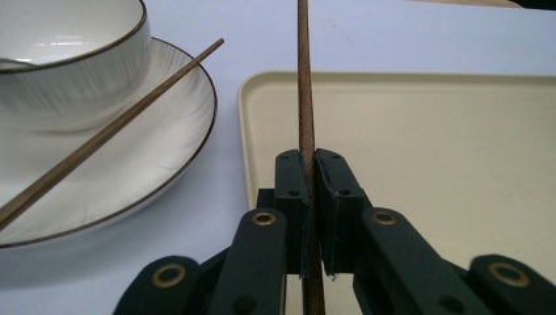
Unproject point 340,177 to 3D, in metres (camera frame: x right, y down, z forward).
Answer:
(0.019, 0.006, 0.086)

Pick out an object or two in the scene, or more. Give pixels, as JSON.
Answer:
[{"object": "chopstick", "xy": [303, 84]}]

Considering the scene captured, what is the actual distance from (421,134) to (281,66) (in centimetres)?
14.1

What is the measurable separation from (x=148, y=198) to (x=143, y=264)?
38mm

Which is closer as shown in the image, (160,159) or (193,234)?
(193,234)

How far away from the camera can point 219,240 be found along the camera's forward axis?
0.160m

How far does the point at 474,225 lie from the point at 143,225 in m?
0.206

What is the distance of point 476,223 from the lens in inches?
7.32

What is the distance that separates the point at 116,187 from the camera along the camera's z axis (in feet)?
0.546

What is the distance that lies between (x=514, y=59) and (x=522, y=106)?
4.42 inches

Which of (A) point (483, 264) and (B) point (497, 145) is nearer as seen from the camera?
(A) point (483, 264)

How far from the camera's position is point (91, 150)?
178 millimetres

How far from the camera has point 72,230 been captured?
0.398ft

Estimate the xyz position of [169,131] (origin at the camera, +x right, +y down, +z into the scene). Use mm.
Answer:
(-75, -18, 197)

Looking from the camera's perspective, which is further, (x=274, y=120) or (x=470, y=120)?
(x=470, y=120)

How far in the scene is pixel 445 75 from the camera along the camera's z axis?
283 millimetres

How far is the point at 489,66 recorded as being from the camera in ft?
1.085

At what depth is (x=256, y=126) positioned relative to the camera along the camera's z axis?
0.218m
